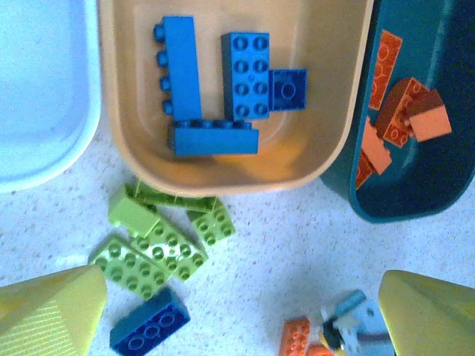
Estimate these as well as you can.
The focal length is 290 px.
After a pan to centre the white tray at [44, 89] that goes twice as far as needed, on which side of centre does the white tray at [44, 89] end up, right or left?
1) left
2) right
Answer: 2
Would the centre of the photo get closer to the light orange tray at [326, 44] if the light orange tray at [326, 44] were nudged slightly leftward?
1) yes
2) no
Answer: 1
